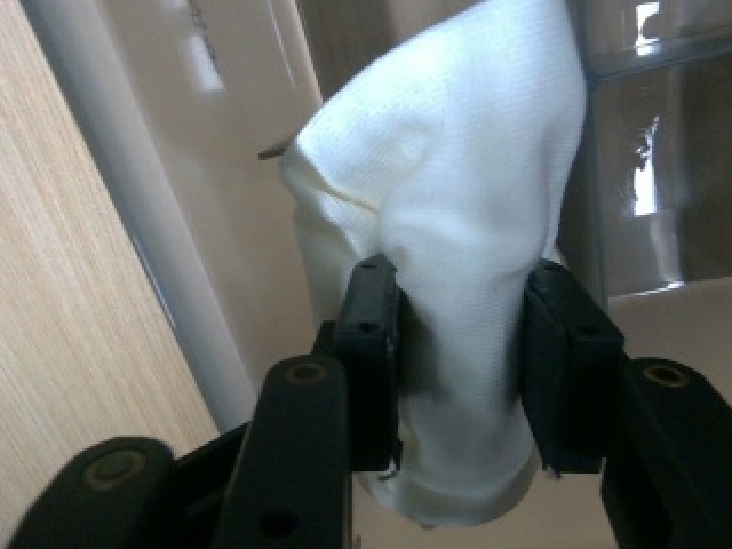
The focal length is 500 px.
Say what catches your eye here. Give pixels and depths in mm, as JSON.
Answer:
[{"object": "white knitted cloth", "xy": [460, 172], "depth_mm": 78}]

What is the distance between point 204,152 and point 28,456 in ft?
0.467

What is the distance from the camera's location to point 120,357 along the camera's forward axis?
175 mm

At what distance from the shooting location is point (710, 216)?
0.136 m

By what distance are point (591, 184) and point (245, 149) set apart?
0.097m

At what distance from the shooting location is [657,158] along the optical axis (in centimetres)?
13.1

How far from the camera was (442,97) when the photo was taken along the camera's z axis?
7.5 centimetres

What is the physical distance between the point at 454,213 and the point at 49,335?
0.155m

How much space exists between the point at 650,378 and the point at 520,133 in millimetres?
41

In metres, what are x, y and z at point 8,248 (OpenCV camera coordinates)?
(-0.110, -0.008, 0.162)

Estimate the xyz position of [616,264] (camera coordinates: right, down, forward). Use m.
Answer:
(0.076, -0.003, 0.144)

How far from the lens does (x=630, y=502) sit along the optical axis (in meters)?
0.064

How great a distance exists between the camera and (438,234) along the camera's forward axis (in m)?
0.083

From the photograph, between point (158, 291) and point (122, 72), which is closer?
point (122, 72)

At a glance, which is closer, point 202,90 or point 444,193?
point 444,193

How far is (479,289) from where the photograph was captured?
0.083 meters

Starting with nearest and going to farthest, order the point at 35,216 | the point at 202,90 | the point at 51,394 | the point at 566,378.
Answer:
1. the point at 566,378
2. the point at 202,90
3. the point at 35,216
4. the point at 51,394

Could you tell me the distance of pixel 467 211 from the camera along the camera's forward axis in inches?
3.15
